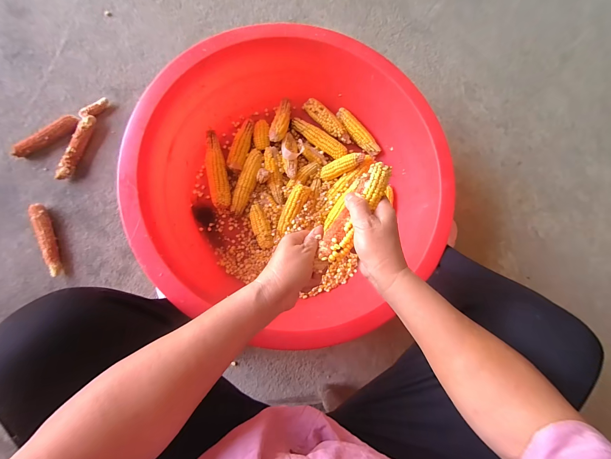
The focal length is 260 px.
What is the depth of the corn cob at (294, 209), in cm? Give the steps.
Edges: (306, 186), (280, 237)
Actual span ≈ 14.6 cm
Span in the image = √((306 - 280)² + (237 - 186)²) = 57 px
Depth = focal length × actual span / span in the image = 260 × 14.6 / 57 = 66.6 cm
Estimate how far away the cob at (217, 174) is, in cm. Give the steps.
Edges: (209, 130), (224, 209)
Actual span ≈ 20.6 cm
Span in the image = √((224 - 209)² + (209 - 130)²) = 80 px
Depth = focal length × actual span / span in the image = 260 × 20.6 / 80 = 67.0 cm
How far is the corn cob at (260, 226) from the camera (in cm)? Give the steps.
Edges: (253, 203), (266, 249)
Actual span ≈ 12.2 cm
Span in the image = √((266 - 253)² + (249 - 203)²) = 48 px
Depth = focal length × actual span / span in the image = 260 × 12.2 / 48 = 66.1 cm
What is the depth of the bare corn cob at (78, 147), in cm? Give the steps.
Edges: (92, 115), (61, 179)
Actual span ≈ 18.2 cm
Span in the image = √((92 - 61)² + (179 - 115)²) = 71 px
Depth = focal length × actual span / span in the image = 260 × 18.2 / 71 = 66.6 cm
